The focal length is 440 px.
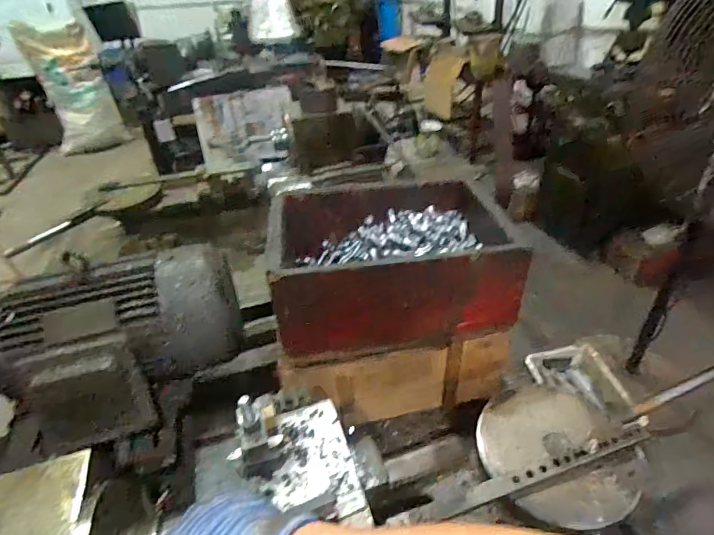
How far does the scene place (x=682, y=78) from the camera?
1757 mm

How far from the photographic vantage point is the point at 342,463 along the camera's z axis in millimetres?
472

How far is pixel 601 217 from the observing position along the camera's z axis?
2248 mm

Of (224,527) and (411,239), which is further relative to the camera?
(411,239)

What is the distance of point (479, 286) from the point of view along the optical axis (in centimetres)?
60.4

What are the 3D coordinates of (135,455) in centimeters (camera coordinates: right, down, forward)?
(-31.2, 26.7, 64.5)

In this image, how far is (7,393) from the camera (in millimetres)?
649

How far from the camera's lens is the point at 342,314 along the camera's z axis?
620mm

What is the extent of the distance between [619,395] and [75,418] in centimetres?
81.5

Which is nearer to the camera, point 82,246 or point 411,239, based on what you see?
point 411,239

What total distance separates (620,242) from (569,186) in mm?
402

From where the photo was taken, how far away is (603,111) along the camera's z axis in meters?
2.010

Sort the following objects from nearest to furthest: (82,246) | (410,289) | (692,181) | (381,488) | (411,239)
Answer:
(381,488)
(410,289)
(411,239)
(82,246)
(692,181)

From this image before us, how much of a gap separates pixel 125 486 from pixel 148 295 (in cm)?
26.7

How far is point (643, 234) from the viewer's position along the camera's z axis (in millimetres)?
2136

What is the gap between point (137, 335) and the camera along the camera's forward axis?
1.983 ft

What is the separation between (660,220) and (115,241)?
2.310 m

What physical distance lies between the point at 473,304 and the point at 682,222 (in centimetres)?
191.8

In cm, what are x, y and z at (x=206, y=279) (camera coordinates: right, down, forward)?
(-21.6, 1.7, 65.0)

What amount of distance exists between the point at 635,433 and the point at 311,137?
1.050 metres

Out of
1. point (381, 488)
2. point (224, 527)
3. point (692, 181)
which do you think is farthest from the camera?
point (692, 181)

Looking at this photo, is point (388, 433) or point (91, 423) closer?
point (91, 423)

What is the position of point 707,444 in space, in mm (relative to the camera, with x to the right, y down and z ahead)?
(1298, 656, 1512)
